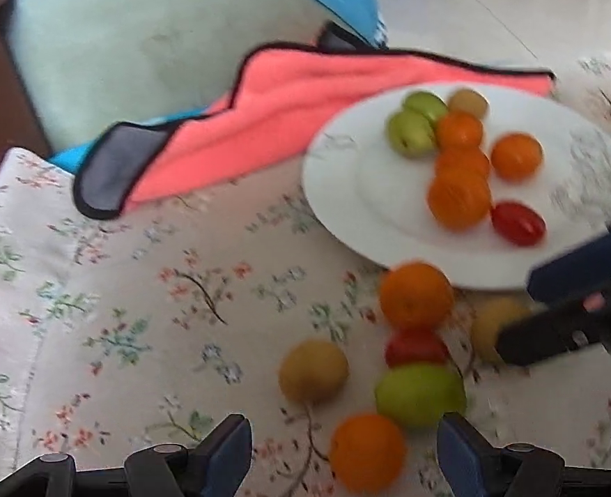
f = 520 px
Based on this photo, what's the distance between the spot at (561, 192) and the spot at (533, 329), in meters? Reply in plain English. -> A string stretched from the spot at (561, 192) to the spot at (533, 329) would measure 0.151 m.
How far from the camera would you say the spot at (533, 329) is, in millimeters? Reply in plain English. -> The range from the camera to the spot at (533, 329) is 167 mm.
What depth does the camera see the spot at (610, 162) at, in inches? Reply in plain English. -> The spot at (610, 162) sits 11.2 in from the camera.
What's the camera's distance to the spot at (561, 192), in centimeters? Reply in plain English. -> From the viewpoint of this photo, the spot at (561, 192) is 28.3 cm away.
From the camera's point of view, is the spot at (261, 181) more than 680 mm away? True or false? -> false
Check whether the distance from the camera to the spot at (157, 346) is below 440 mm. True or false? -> true
